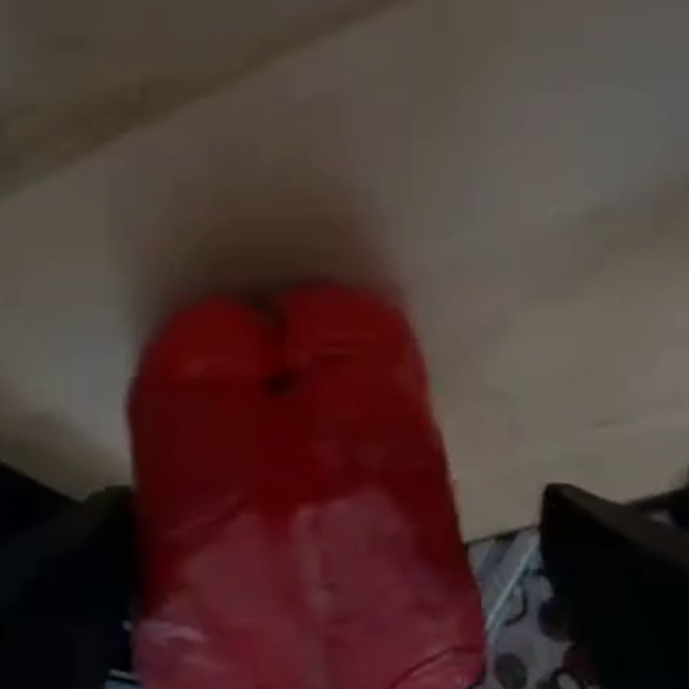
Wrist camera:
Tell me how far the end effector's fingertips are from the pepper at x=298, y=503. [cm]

1.8 centimetres.

